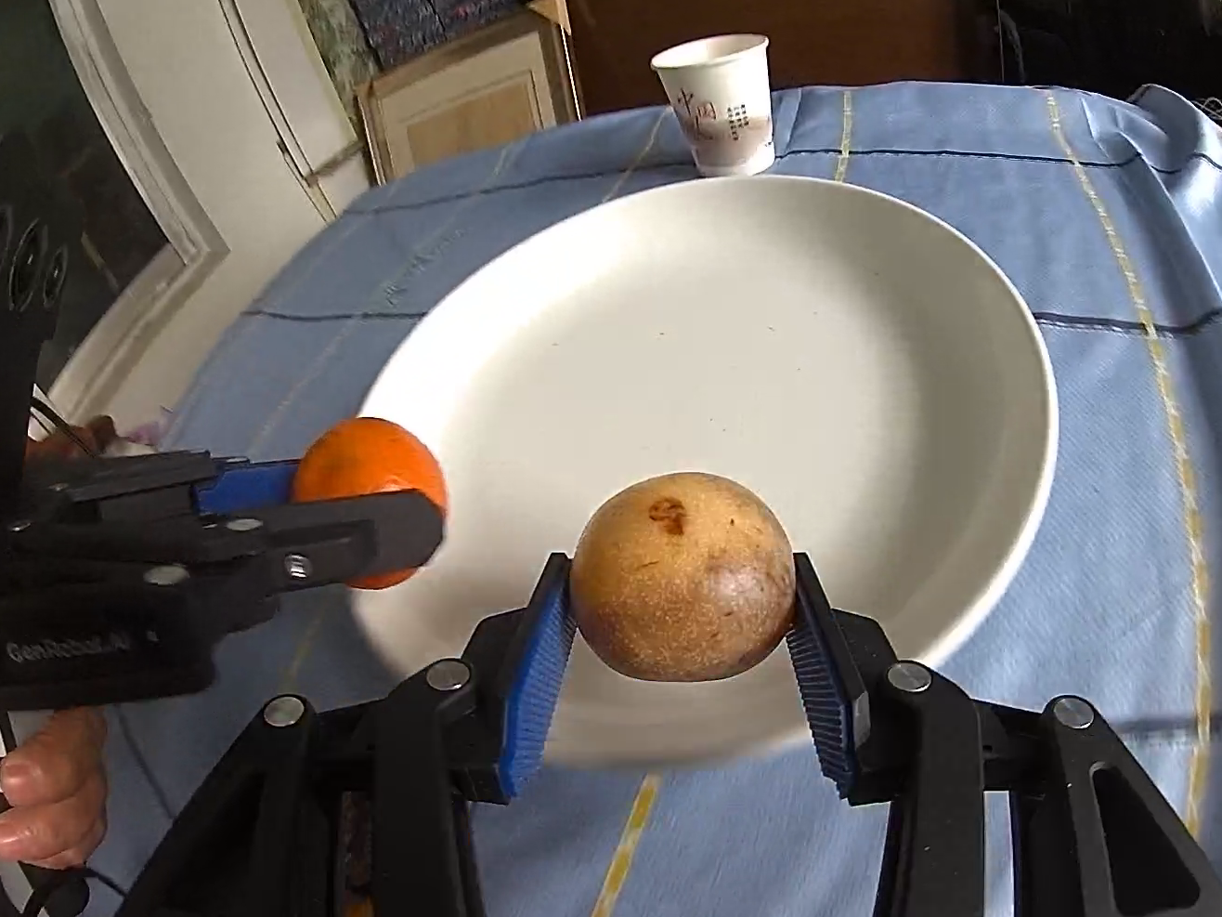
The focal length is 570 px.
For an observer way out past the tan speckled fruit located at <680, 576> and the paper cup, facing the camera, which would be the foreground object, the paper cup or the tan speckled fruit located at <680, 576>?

The paper cup.

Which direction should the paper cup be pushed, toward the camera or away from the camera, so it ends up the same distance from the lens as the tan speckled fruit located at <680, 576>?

Toward the camera.

